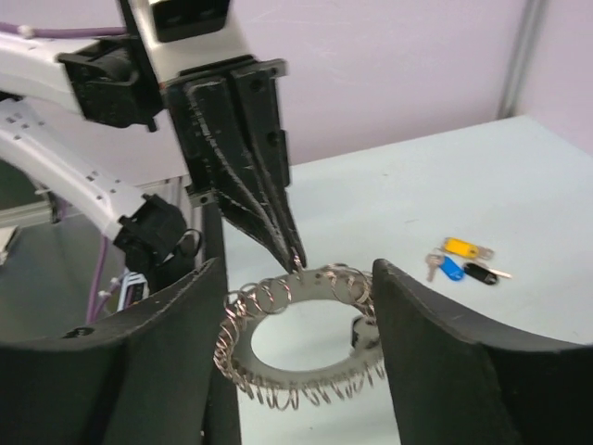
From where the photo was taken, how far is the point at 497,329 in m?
0.077

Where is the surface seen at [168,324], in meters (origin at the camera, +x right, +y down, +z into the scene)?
(-0.032, 0.024, 0.087)

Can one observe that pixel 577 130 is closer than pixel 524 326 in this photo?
No

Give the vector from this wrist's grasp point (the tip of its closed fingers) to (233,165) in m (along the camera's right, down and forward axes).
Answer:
(-0.039, -0.052, 0.069)

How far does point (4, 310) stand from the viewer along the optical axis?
0.578 meters

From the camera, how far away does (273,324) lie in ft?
1.628

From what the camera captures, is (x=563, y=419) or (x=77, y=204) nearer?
(x=563, y=419)

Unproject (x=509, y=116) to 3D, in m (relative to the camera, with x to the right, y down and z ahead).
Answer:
(0.494, -0.256, 0.849)

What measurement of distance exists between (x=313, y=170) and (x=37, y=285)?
543 mm

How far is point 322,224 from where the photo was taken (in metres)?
0.629

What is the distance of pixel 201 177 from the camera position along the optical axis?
0.856 ft

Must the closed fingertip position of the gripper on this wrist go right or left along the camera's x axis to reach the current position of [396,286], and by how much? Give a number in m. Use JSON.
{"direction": "right", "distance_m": 0.031}

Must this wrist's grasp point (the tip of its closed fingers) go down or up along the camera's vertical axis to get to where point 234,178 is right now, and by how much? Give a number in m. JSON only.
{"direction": "up", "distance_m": 0.045}

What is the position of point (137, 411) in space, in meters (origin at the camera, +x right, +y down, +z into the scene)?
(-0.032, 0.037, 0.071)

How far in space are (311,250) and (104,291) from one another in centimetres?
33.2

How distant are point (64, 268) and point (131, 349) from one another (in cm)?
68.4

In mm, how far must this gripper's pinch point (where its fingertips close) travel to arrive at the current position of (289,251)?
73

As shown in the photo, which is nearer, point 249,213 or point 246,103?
point 246,103

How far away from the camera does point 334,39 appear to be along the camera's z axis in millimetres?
681

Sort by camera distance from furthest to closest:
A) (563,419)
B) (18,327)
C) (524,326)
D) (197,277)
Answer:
(18,327), (524,326), (197,277), (563,419)

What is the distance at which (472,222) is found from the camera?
58.8cm

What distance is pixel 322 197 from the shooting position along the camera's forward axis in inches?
27.07

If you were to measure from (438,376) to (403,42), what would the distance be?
0.765 m

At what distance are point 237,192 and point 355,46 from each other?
0.584 meters

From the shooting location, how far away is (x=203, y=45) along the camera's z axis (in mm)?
217

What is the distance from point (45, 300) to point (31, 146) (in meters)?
0.284

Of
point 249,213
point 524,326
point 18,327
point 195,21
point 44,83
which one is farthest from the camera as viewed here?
point 18,327
